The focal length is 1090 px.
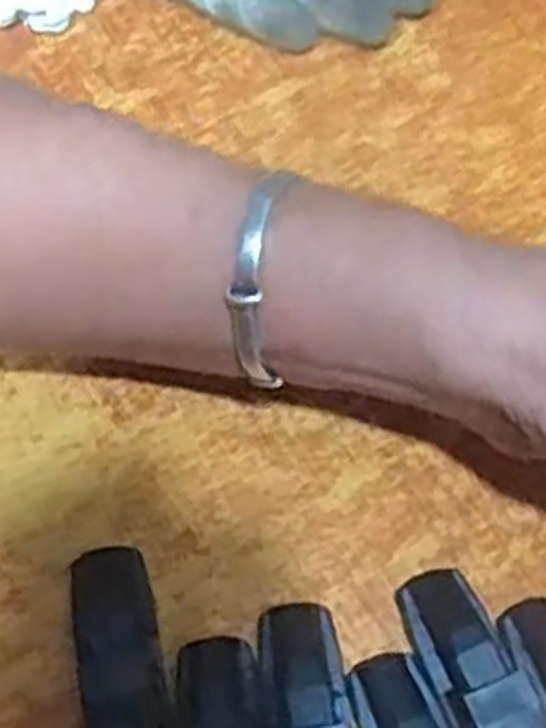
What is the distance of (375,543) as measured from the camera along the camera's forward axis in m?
0.309

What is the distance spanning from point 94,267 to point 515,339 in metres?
0.100

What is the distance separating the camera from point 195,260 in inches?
10.12

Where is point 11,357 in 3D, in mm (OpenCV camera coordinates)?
(-79, -2, 331)

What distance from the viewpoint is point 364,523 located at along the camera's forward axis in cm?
31.1

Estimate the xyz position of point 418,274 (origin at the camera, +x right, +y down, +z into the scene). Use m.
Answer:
(0.033, -0.020, 0.243)

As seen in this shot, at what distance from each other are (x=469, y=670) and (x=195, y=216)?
0.430ft

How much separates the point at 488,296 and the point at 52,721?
0.517ft

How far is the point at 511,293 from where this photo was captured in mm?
241

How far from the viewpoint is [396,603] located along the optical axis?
0.301 m

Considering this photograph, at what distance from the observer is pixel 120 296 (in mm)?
263

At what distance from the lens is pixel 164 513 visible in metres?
0.310

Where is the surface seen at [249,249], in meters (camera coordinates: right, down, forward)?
(-0.005, -0.027, 0.252)

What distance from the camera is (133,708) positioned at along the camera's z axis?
0.914 ft

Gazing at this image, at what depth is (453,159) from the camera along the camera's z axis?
36.7cm
